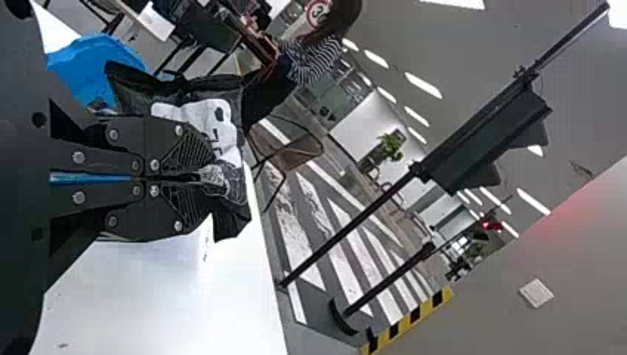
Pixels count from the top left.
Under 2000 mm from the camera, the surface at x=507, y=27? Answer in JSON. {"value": false}
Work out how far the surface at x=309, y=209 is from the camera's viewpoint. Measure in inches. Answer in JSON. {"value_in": 151.4}
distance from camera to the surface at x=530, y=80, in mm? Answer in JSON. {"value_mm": 1738}
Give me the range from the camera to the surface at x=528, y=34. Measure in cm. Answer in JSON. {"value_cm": 285.8}
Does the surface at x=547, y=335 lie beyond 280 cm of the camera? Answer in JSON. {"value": false}
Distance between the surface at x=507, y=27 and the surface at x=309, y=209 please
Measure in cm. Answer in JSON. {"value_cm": 274.8}
